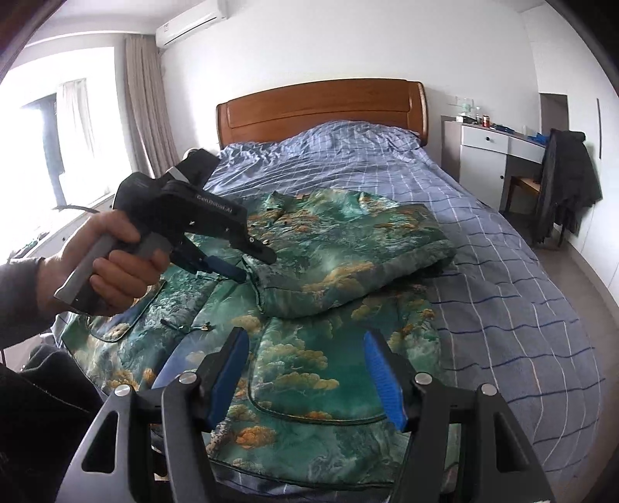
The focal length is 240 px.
| farther of the green patterned jacket at (309, 367) and the blue checked bed at (503, 271) | blue checked bed |
| farther of the spot at (377, 95) and the spot at (186, 190) | spot at (377, 95) |
| farther of the spot at (218, 344) and the spot at (178, 295) | spot at (178, 295) |
